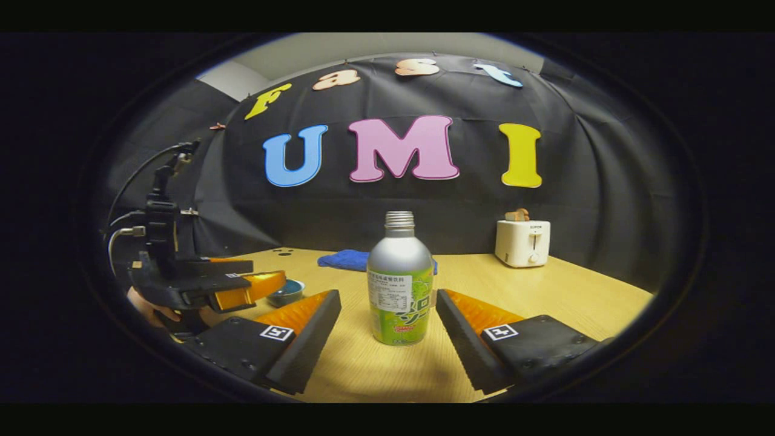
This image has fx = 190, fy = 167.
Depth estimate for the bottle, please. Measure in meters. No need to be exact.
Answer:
0.16 metres.
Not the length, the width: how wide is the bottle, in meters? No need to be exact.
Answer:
0.06 metres.
